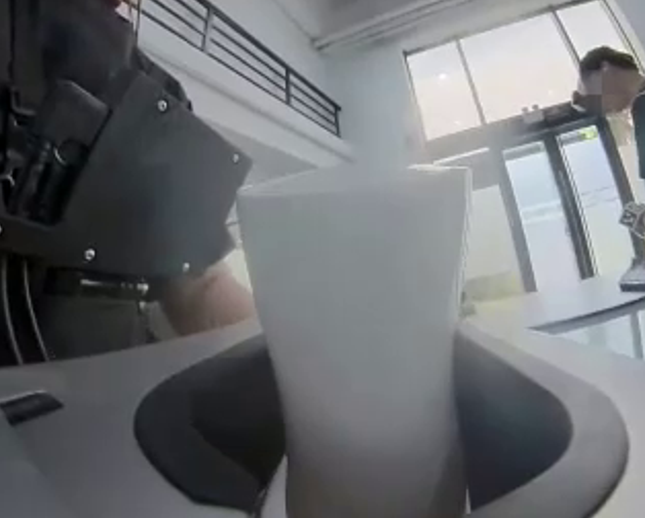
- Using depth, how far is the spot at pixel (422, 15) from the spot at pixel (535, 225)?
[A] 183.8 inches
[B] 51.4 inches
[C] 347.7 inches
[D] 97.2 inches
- A
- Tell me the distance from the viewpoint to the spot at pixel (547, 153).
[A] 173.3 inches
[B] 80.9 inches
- A
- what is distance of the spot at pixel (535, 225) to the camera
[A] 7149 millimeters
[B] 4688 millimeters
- B
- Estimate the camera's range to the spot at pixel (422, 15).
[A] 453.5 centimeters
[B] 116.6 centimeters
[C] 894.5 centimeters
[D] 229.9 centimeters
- A
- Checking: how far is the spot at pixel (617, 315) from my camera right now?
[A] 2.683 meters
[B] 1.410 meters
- B
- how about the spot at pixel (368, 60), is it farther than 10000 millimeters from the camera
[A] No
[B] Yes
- A
